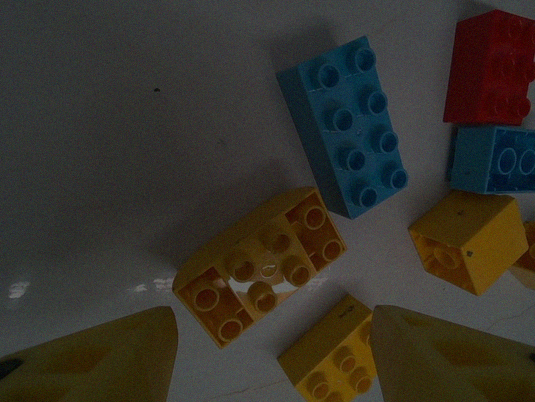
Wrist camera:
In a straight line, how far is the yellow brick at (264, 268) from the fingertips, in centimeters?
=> 3.0
